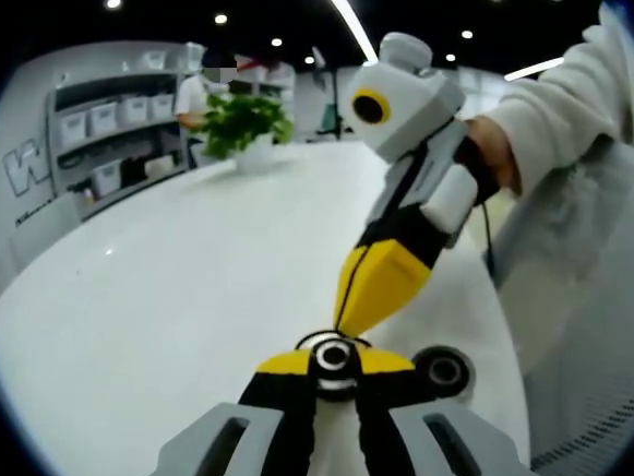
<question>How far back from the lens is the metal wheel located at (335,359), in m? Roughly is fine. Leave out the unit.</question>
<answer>0.12</answer>
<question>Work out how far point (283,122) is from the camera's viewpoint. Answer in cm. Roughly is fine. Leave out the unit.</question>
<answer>69</answer>
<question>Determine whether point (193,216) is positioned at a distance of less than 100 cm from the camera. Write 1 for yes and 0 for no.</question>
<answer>1</answer>
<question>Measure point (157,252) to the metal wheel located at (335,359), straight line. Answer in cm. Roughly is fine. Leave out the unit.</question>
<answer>31</answer>
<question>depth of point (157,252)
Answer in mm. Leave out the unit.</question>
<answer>296</answer>
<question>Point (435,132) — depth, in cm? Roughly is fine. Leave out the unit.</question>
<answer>12</answer>
